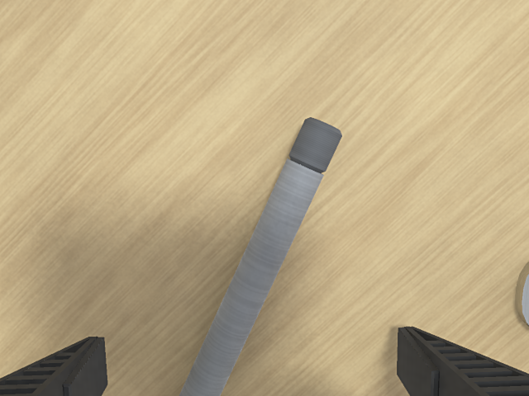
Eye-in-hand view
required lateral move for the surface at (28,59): left
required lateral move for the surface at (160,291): left
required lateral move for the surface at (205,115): left
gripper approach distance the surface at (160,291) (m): 0.006
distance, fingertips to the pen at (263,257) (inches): 1.2
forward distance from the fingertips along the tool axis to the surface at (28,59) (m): 0.007
